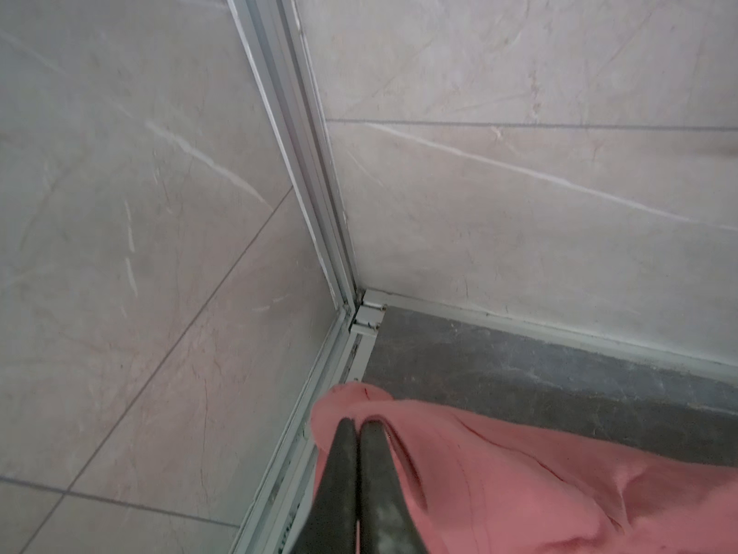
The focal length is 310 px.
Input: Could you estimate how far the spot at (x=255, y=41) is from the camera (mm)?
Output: 227 millimeters
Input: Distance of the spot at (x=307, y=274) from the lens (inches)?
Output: 15.0 inches
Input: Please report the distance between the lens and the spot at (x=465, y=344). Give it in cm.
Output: 37.6 centimeters
